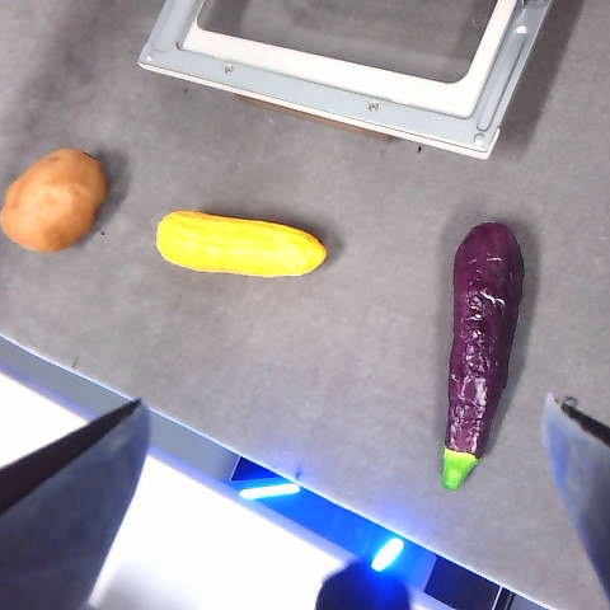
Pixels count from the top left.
Determine how far the end effector tips are from the eggplant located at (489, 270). I need it in m.

Around 0.232 meters

